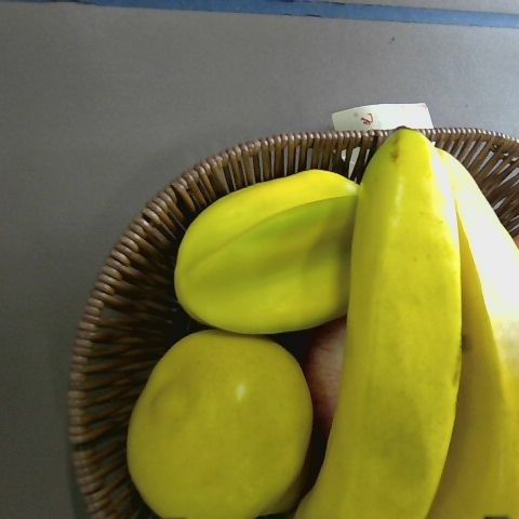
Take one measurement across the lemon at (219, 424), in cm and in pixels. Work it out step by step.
Physical size ≈ 7.0 cm
Edges: (130, 424), (310, 424)
Apparent size = 310 - 130 = 180 px
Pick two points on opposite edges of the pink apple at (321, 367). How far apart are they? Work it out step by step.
Physical size ≈ 4.2 cm
Edges: (314, 423), (328, 323)
Apparent size = √((328 - 314)² + (423 - 323)²) = 101 px
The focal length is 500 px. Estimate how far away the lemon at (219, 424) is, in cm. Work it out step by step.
Distance from the camera = focal length · physical size / apparent size = 500 · 7.0 / 180 = 19.4 cm
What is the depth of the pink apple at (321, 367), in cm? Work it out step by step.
Distance from the camera = focal length · physical size / apparent size = 500 · 4.2 / 101 = 20.8 cm
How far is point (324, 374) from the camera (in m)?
0.209
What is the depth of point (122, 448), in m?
0.204
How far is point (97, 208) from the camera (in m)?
0.242
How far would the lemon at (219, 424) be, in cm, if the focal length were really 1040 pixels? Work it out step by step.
Distance from the camera = focal length · physical size / apparent size = 1040 · 7.0 / 180 = 40.4 cm
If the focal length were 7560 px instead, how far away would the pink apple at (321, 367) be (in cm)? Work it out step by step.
Distance from the camera = focal length · physical size / apparent size = 7560 · 4.2 / 101 = 314.4 cm
